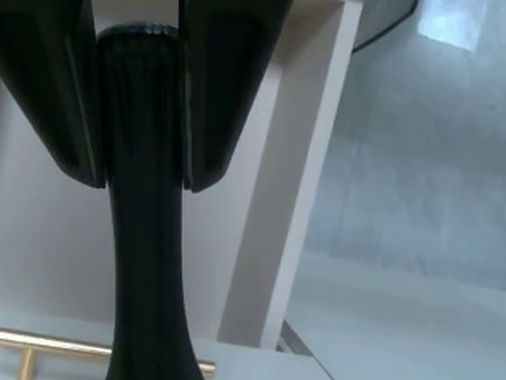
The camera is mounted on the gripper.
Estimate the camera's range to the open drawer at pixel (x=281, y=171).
57.4 cm

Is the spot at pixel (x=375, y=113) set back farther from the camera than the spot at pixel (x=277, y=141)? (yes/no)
Yes

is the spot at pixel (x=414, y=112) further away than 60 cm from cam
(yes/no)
Yes

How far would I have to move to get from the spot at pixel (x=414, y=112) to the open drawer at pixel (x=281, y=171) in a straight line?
66.9 cm

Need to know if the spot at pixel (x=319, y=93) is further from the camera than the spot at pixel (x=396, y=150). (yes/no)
No

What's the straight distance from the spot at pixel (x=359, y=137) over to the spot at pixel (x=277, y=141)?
56.3 cm

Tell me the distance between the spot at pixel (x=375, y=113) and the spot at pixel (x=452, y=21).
25.2 cm

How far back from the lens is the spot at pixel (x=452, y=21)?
113.4 cm

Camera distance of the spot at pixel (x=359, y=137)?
113.1 cm

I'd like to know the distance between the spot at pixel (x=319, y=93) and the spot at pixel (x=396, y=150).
67.7 cm

